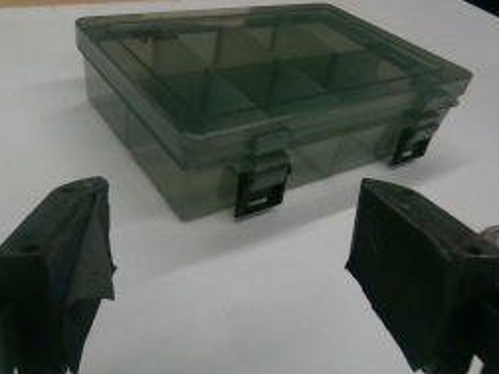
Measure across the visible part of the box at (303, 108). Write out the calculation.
Actual size ≈ 20.7 cm
Endpoints: (105, 120), (455, 99)
Size in the image = sqrt((455 - 105)^2 + (120 - 99)^2) = 351 px
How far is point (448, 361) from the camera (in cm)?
8.2
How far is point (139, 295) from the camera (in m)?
0.171
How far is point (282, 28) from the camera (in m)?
0.304
